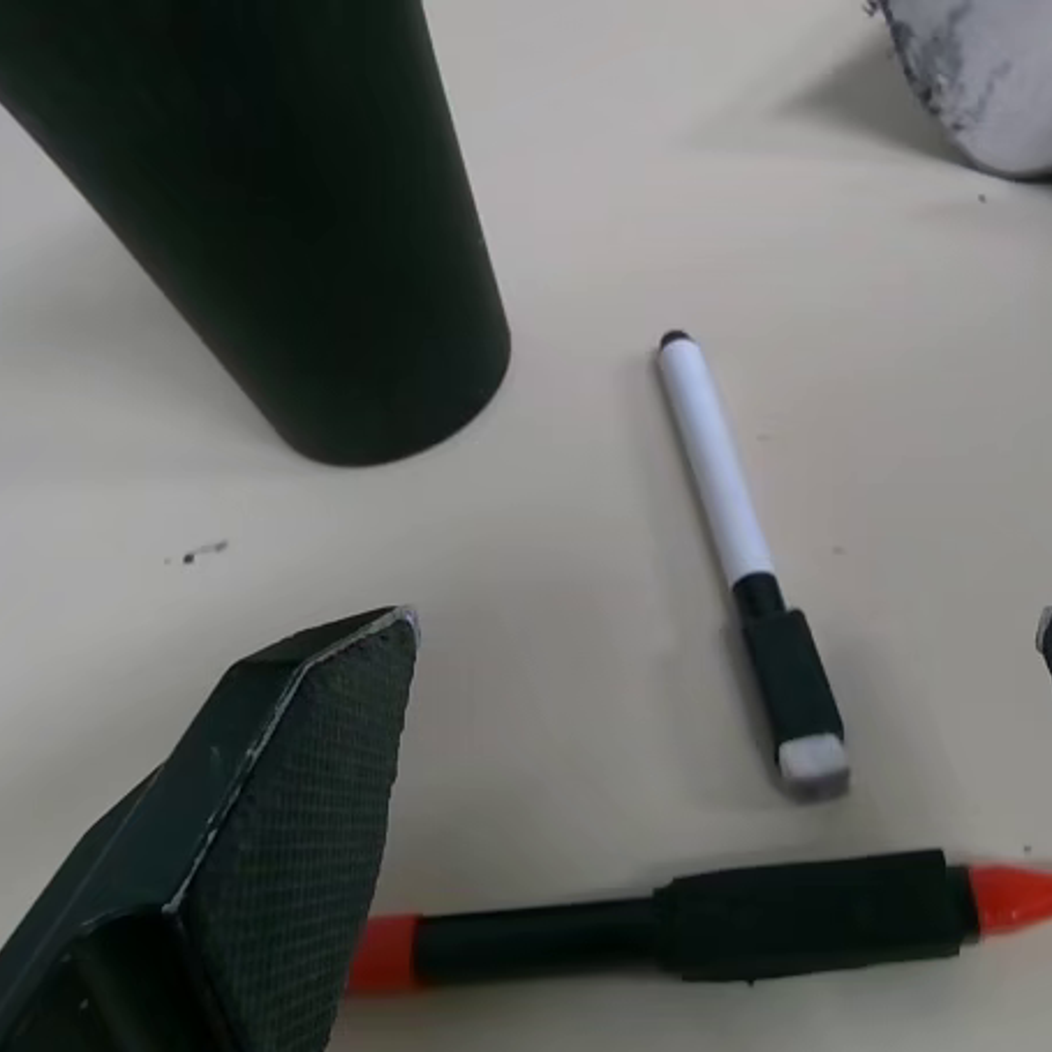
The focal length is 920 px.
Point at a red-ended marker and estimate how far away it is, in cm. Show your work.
Position in the image: (801, 919)
Endpoints: (723, 871), (735, 979)
Size in pixels = √((735 - 723)² + (979 - 871)²) = 109 px
Physical size ≈ 1.5 cm
Depth = focal length · physical size / size in pixels = 920 · 1.5 / 109 = 12.7 cm
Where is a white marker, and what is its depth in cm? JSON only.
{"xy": [808, 727], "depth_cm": 14.5}
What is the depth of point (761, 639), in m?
0.15
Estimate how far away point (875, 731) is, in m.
0.15
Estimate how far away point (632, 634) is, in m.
0.17
